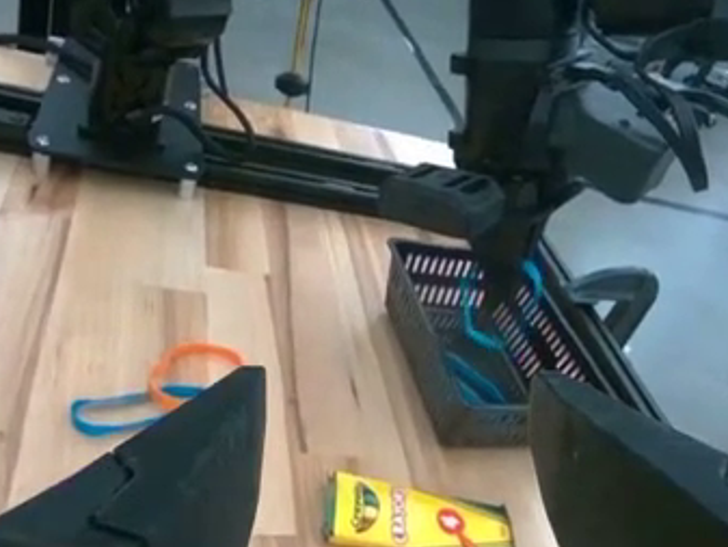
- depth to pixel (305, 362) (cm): 44.4
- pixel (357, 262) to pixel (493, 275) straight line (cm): 15.1
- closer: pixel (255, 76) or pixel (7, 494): pixel (7, 494)
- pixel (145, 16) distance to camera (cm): 46.1
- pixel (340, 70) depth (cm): 328.1
